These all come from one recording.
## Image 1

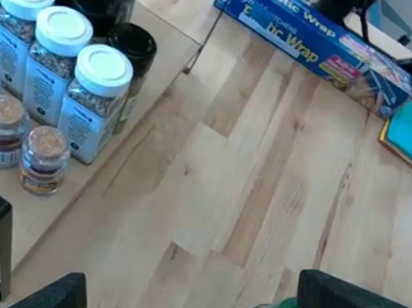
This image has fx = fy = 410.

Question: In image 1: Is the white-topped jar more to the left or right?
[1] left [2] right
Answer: [1]

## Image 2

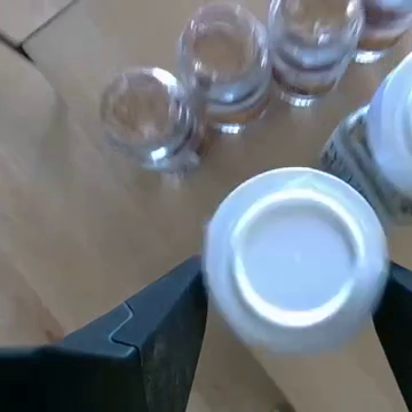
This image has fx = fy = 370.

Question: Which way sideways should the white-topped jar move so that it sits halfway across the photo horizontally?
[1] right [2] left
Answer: [2]

